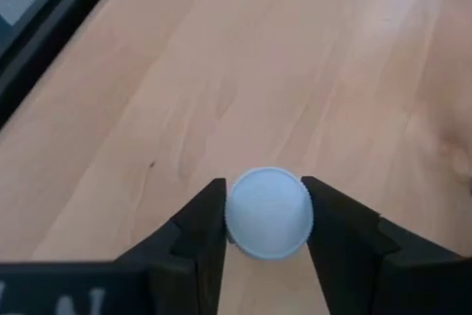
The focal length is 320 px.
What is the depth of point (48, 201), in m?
0.150
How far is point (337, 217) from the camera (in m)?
0.075
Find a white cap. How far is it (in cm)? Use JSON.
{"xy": [266, 212], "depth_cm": 9.0}
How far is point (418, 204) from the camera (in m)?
0.165
